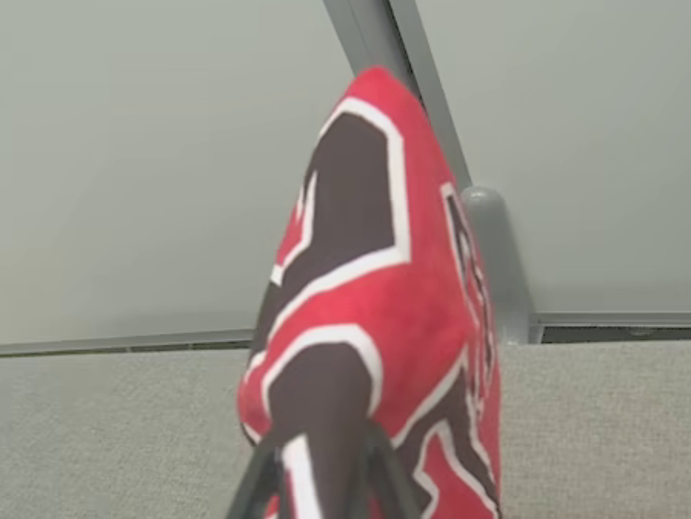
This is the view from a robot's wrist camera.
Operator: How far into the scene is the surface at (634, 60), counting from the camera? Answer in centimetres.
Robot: It's 54.6 centimetres away.
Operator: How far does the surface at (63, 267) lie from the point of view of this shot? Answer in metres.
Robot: The camera is 0.907 metres from the surface at (63, 267).
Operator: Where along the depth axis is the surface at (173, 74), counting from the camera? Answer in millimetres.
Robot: Around 678 millimetres.
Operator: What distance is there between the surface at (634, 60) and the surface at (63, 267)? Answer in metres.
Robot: 0.660 metres or so.
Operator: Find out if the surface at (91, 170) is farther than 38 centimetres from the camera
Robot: yes
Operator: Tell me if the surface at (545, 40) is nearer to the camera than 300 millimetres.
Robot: no
